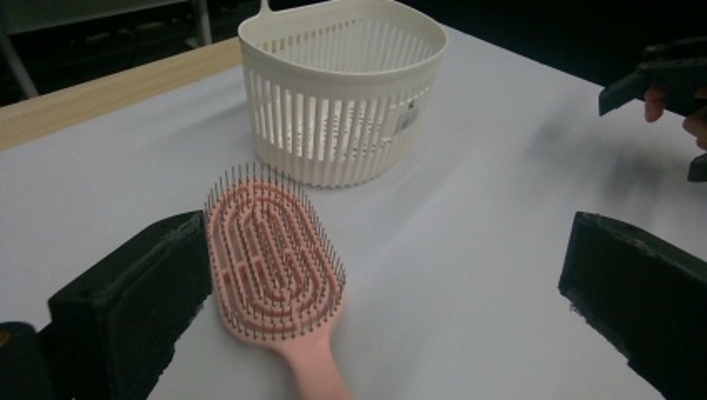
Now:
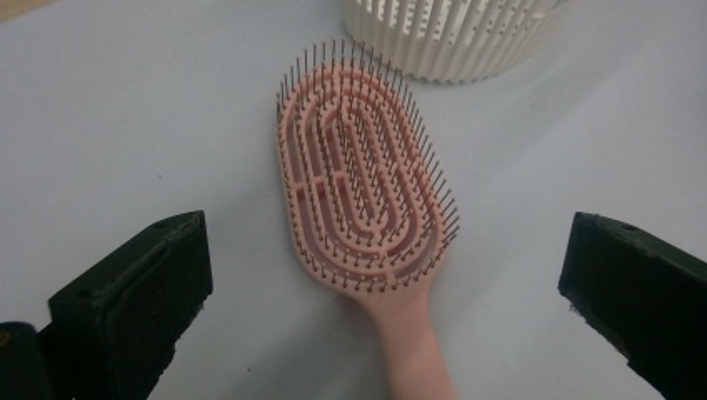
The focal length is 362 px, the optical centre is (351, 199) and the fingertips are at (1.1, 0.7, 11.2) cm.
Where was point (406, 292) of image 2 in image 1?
[311, 335]
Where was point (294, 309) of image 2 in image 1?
[224, 371]
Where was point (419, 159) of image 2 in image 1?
[318, 241]
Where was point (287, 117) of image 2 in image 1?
[213, 220]
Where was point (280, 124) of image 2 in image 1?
[208, 225]
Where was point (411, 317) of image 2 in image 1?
[317, 353]
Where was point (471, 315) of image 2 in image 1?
[368, 354]
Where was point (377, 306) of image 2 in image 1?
[290, 349]
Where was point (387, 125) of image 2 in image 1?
[292, 220]
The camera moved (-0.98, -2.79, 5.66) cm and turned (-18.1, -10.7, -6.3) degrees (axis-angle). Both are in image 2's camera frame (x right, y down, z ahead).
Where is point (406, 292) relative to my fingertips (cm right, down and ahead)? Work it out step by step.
In image 1: (311, 335)
Lens distortion: small
Without the rotation = (311, 335) rotated by (18.1, 10.7, 6.3) degrees = (372, 213)
Shift in y = 213 − 292 = -79 px
Pixels from centre = 213 − 199 = 14 px
Depth = (focal length × move down − pixels from centre × move ahead) ÷ shift = (362 × (-2.79) − 14 × 5.66) ÷ (-79) = (-1009.98 − 79.24) ÷ (-79) = -1089.22 ÷ (-79) = 13.8 cm
Right of the camera = (x − centre x) × depth ÷ focal length = (406 − 351) × 13.8 ÷ 362 = 2.1 cm
Down from the camera = (y − centre y) × depth ÷ focal length = (292 − 199) × 13.8 ÷ 362 = 3.5 cm
Offset = (right, down, depth) − fingertips = (2.1, 3.5, 13.8) − (1.1, 0.7, 11.2) = (1.0, 2.8, 2.6) cm
Would closing now pinch that exact spot? no
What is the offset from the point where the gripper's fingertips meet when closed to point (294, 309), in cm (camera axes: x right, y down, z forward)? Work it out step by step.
In image 1: (224, 371)
Lens distortion: small
Without the rotation = (224, 371) rotated by (18.1, 10.7, 6.3) degrees = (294, 232)
Shift in y = 232 − 309 = -77 px
Pixels from centre = 232 − 199 = 33 px
Depth = (focal length × move down − pixels from centre × move ahead) ÷ shift = (362 × (-2.79) − 33 × 5.66) ÷ (-77) = (-1009.98 − 186.78) ÷ (-77) = -1196.76 ÷ (-77) = 15.5 cm
Right of the camera = (x − centre x) × depth ÷ focal length = (294 − 351) × 15.5 ÷ 362 = -2.4 cm
Down from the camera = (y − centre y) × depth ÷ focal length = (309 − 199) × 15.5 ÷ 362 = 4.7 cm
Offset = (right, down, depth) − fingertips = (-2.4, 4.7, 15.5) − (1.1, 0.7, 11.2) = (-3.5, 4.0, 4.3) cm
Would closing now pinch that exact spot? no
